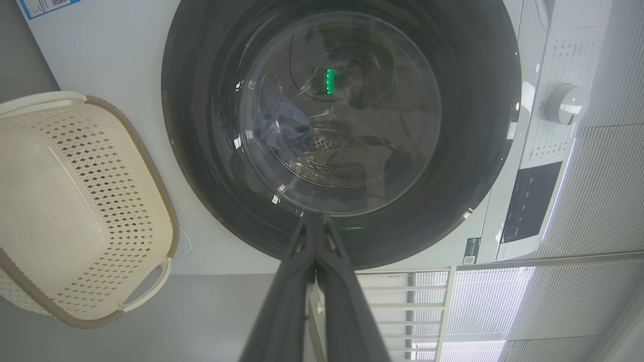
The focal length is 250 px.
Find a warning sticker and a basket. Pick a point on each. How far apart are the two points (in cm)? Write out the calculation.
Warning sticker: pixel (473, 242), depth ≈ 44.6 cm
Basket: pixel (90, 228), depth ≈ 42.9 cm
Gap in the image plane ≈ 69.7 cm
Depth gap = 44.6 − 42.9 = 1.7 cm
Total distance = √(gap in the image plane² + depth gap²) = √(69.7² + 1.7²) = 69.7 cm
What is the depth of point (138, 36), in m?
0.33
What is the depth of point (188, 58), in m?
0.31
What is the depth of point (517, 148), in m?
0.36
